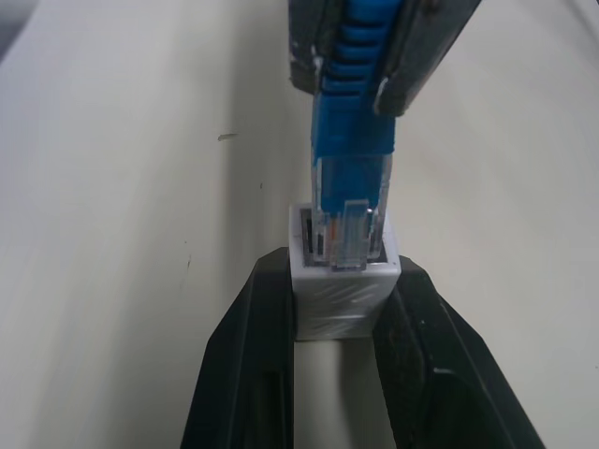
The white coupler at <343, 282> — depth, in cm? about 7.0 cm
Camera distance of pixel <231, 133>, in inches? about 5.2 in
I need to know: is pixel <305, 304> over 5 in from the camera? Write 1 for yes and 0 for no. 0
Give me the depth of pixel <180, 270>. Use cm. about 10.2 cm
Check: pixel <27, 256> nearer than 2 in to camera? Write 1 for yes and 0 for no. 0
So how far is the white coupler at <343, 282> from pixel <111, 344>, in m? about 0.062 m
